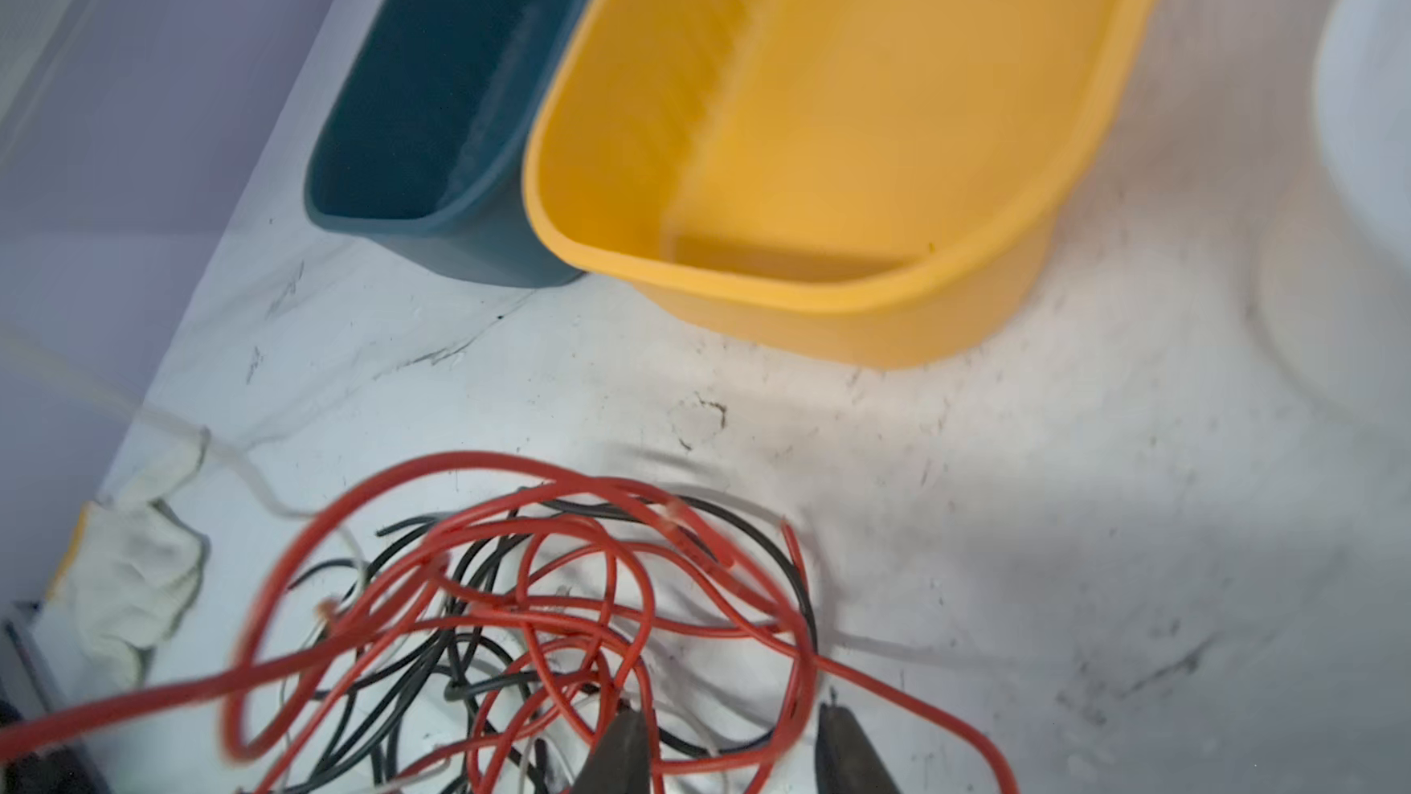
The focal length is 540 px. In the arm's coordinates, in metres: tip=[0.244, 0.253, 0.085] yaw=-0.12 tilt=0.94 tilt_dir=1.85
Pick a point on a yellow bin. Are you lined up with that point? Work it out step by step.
Yellow bin: pixel (813, 143)
Spot straight below the gripper: (836, 704)
Error right in the picture ≈ 0.008 m, after correcting for the viewing angle (in raw pixels, the point is left of the landing spot)
Error up in the picture ≈ 0.181 m
Picture right, in the arm's axes = (cos(yaw), sin(yaw)) = (cos(-0.12), sin(-0.12)) = (0.993, -0.120)
Picture up, in the arm's axes = (-sin(yaw), cos(yaw)) = (0.120, 0.993)
Move = error right × picture right + error up × picture up = 0.008 × (0.993, -0.120) + 0.181 × (0.120, 0.993) = (0.030, 0.179) m
New position = tip + move = (0.244, 0.253) + (0.030, 0.179) = (0.274, 0.432) m
Distance to move = √(0.030² + 0.179²) = 0.181 m
Lined up (within 0.02 m)? 0.181 ≥ 0.02, so no
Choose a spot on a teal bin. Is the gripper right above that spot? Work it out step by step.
Teal bin: pixel (417, 156)
Spot straight below the gripper: (836, 704)
Error right in the picture ≈ -0.202 m
Error up in the picture ≈ 0.250 m
Picture right, in the arm's axes = (cos(yaw), sin(yaw)) = (cos(-0.12), sin(-0.12)) = (0.993, -0.120)
Picture up, in the arm's axes = (-sin(yaw), cos(yaw)) = (0.120, 0.993)
Move = error right × picture right + error up × picture up = -0.202 × (0.993, -0.120) + 0.250 × (0.120, 0.993) = (-0.171, 0.272) m
New position = tip + move = (0.244, 0.253) + (-0.171, 0.272) = (0.073, 0.525) m
Distance to move = √((-0.171)² + 0.272²) = 0.321 m
Lined up (within 0.02 m)? 0.321 ≥ 0.02, so no
